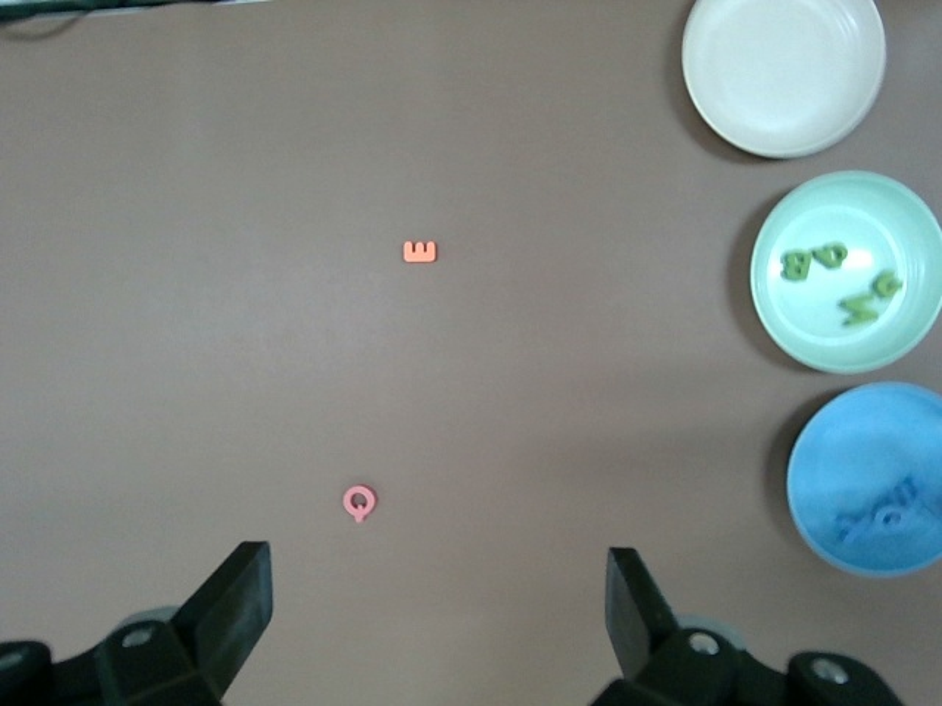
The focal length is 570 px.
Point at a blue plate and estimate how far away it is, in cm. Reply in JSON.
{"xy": [864, 466], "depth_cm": 59.4}
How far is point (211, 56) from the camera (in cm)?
58.7
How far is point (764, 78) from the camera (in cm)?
58.0
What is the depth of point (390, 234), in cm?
59.4
